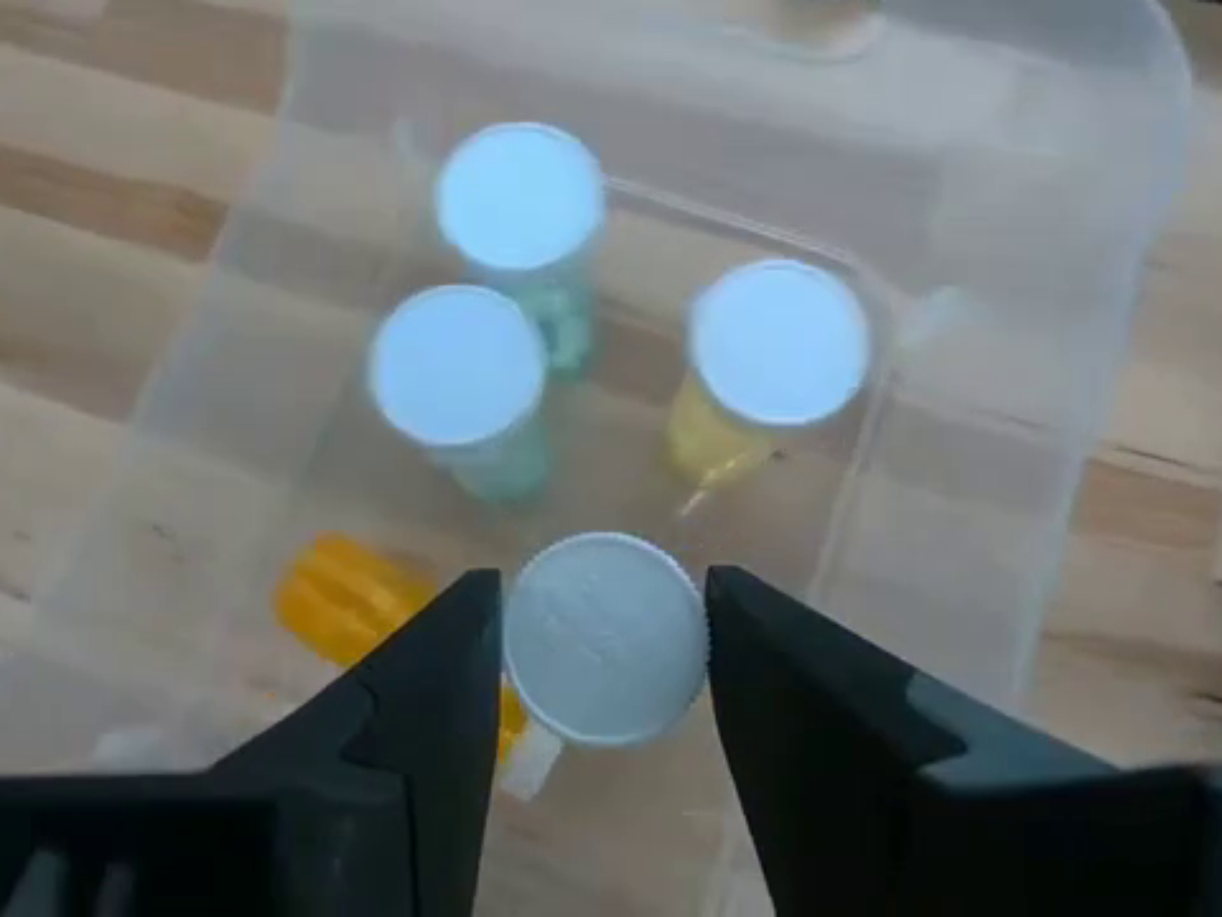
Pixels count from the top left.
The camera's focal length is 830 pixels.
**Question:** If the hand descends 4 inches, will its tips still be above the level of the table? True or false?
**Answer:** False

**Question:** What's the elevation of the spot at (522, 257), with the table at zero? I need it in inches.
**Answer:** 2.6 inches

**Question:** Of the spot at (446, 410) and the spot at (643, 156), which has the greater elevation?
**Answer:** The spot at (446, 410)

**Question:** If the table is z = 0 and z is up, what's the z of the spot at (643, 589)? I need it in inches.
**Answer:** 3.3 inches

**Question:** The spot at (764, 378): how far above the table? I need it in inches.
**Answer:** 2.6 inches

